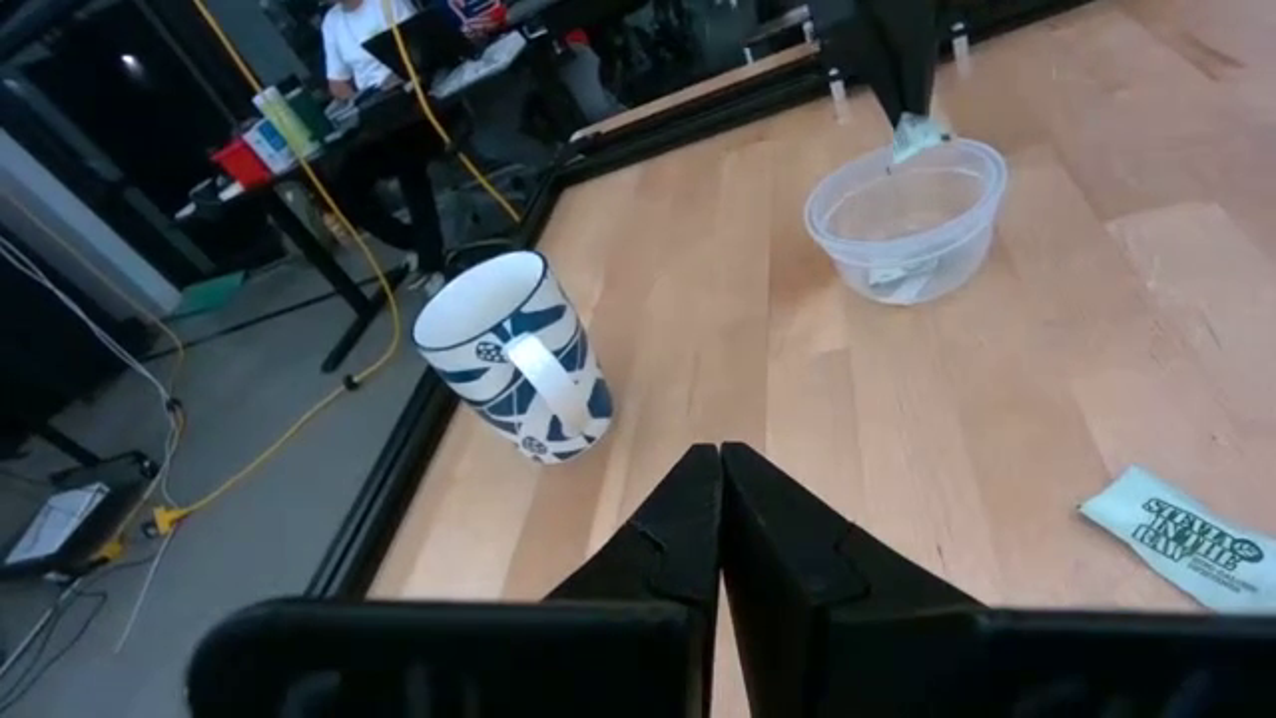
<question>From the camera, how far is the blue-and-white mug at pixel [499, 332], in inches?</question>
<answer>13 inches</answer>
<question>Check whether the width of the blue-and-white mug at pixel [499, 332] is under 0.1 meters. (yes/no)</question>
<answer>yes</answer>
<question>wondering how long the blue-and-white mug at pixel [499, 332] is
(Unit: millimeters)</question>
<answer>125 millimeters</answer>
